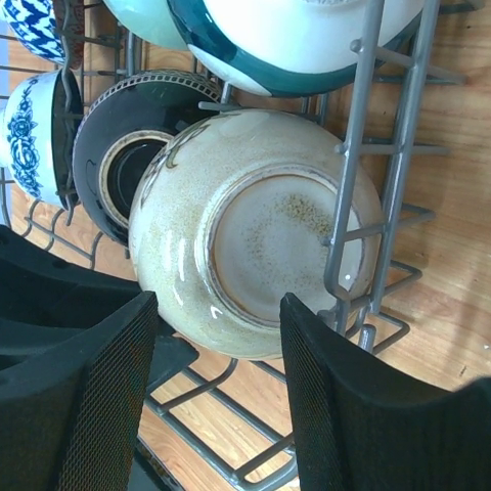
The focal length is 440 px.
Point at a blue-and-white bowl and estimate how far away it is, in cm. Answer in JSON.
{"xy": [30, 133], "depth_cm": 32.2}
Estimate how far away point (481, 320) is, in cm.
19.7
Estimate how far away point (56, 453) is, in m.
0.066
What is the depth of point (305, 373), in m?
0.095
